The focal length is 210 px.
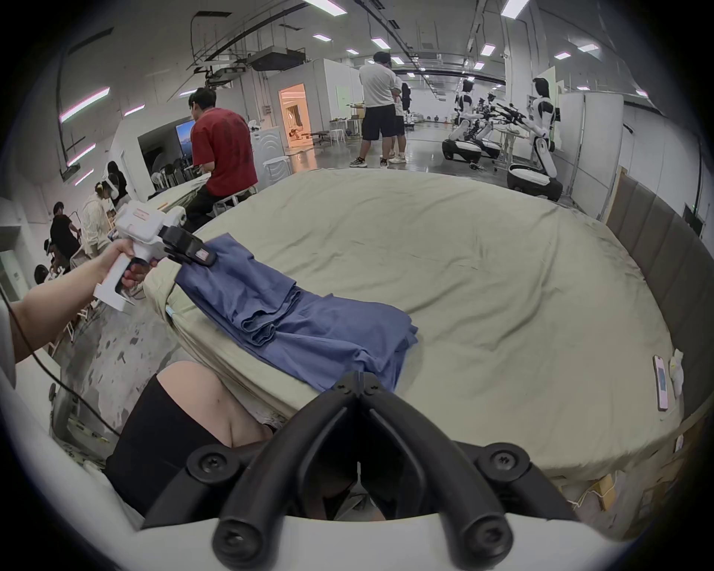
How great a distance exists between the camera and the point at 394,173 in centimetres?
100.3

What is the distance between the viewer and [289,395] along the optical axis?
0.270 meters

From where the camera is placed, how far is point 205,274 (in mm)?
318

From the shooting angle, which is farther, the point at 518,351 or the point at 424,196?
the point at 424,196

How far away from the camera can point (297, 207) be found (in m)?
0.755

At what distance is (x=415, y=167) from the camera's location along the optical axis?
2.792m

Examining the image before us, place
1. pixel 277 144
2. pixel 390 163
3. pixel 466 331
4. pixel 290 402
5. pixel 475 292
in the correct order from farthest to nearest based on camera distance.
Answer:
pixel 390 163
pixel 277 144
pixel 475 292
pixel 466 331
pixel 290 402

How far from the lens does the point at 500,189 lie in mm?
829

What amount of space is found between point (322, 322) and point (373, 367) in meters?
0.108

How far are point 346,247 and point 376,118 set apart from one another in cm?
267.4

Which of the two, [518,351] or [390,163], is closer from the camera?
[518,351]

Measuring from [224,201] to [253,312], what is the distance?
132.5cm

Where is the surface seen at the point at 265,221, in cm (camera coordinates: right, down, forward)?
(-33.4, -23.7, 70.6)

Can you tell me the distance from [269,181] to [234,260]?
251.9 centimetres

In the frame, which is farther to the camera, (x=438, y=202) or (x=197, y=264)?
(x=438, y=202)

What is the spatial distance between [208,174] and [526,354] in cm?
241.6

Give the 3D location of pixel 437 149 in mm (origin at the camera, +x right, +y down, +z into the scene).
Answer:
(1830, -3098, 3973)

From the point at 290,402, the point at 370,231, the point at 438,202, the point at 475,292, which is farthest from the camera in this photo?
the point at 438,202

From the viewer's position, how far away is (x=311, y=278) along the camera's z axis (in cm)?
44.2

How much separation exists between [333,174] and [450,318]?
103.9 centimetres

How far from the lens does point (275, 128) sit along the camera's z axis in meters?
2.239

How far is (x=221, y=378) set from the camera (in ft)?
1.177

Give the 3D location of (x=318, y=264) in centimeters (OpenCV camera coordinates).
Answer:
(-8.8, -4.8, 47.6)
